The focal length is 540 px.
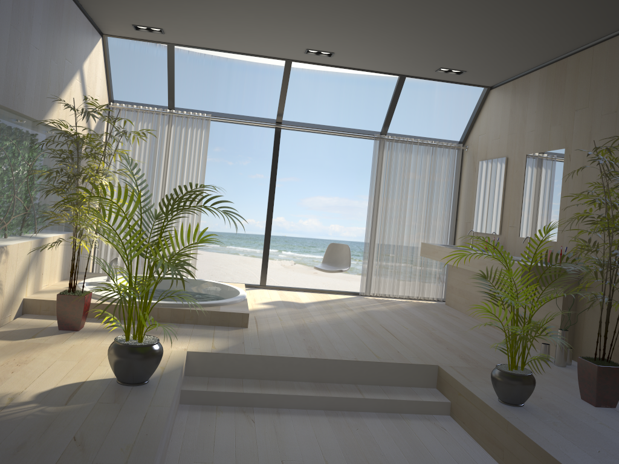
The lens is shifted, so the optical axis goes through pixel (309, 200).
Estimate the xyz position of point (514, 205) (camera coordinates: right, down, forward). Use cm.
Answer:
(219, 6, 572)

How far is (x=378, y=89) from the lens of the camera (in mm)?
17167

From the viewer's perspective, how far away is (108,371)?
3.14m

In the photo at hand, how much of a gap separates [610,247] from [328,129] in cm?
403

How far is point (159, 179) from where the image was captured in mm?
6466

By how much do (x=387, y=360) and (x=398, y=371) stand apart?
115mm

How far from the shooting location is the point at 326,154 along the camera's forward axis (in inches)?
676

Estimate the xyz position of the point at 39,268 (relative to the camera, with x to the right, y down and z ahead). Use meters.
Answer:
(-2.33, 0.59, 4.62)

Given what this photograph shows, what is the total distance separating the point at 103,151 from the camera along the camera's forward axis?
423 cm

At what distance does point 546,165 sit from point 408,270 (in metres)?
2.37

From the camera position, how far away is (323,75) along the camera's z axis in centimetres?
1722

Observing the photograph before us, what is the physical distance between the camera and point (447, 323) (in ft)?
18.5

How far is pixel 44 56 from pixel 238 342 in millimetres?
2726

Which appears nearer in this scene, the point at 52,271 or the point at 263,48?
the point at 52,271

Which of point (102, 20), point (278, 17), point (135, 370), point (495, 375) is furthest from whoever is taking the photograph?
point (102, 20)

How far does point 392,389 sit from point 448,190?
3.74 meters

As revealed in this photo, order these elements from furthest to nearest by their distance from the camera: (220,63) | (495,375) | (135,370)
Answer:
(220,63), (495,375), (135,370)

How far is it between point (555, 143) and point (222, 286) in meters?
3.67

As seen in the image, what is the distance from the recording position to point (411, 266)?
6.92m

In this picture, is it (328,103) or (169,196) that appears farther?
(328,103)

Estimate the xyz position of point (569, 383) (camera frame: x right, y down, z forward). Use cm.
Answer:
(186, 131, 383)

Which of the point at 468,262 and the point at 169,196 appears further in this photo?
the point at 169,196

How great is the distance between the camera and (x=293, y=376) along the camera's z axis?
3.81 m
